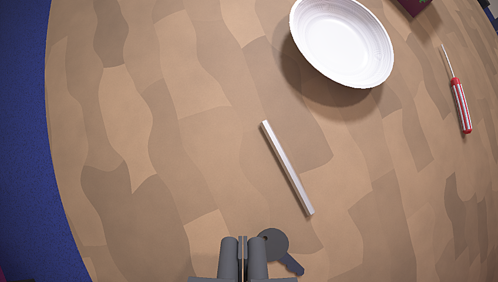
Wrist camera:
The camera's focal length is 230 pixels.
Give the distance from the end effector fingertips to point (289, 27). That's about 18.0 centimetres.
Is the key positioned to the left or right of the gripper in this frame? Right for the key.
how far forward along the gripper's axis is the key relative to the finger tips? Approx. 2.8 centimetres.
